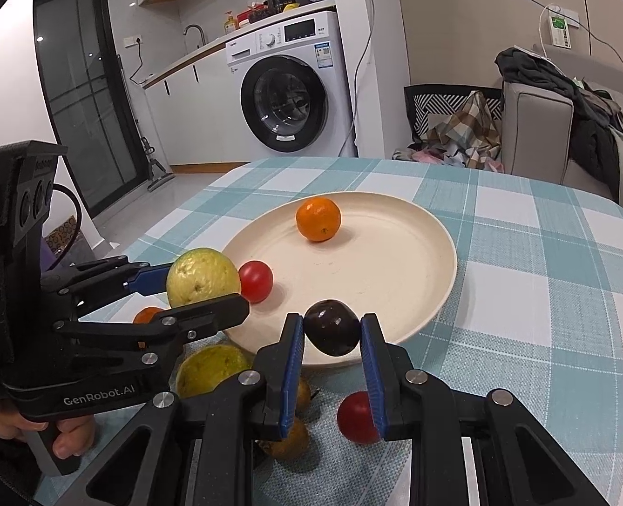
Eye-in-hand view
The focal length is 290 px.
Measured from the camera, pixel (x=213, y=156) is 183.5 cm away.
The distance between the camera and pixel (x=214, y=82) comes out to 141.0 cm.
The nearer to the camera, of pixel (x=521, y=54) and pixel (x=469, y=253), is pixel (x=469, y=253).
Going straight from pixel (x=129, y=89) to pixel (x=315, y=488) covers 259.9 cm.
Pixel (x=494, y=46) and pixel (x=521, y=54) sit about 59.3 cm from each other.
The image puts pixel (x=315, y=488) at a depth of 11.2 cm.
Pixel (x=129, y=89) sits 167.6 cm from the camera.
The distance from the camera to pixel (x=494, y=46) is 92.1 cm.
